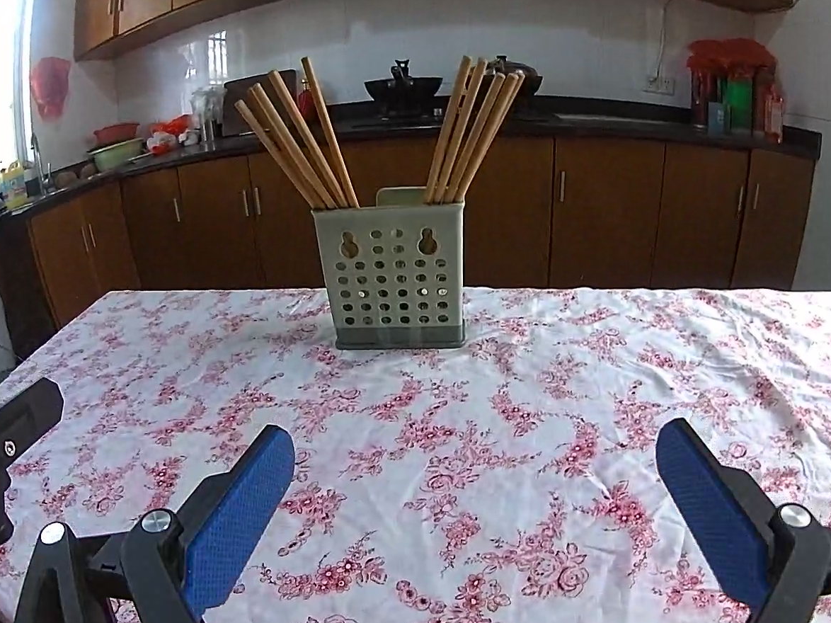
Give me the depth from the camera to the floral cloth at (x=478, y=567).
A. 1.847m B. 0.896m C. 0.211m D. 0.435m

C.

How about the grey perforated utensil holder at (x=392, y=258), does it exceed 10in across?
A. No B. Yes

A.

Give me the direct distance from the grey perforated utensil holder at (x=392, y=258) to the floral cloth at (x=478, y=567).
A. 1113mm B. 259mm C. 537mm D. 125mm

B.

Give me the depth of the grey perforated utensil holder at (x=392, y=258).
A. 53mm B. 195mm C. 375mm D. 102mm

C.

